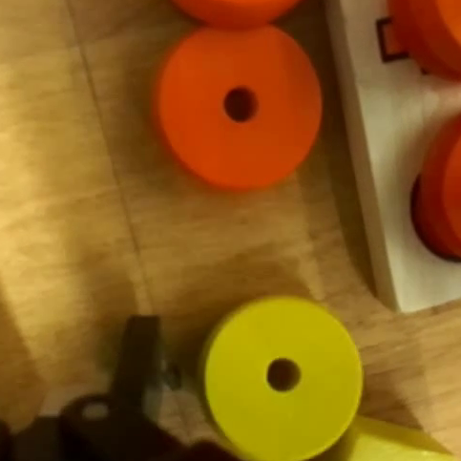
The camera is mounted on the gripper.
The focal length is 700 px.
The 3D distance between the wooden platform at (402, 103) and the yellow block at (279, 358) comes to 6.2 cm.
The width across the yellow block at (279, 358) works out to 3.5 cm.
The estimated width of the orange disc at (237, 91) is 3.6 cm.
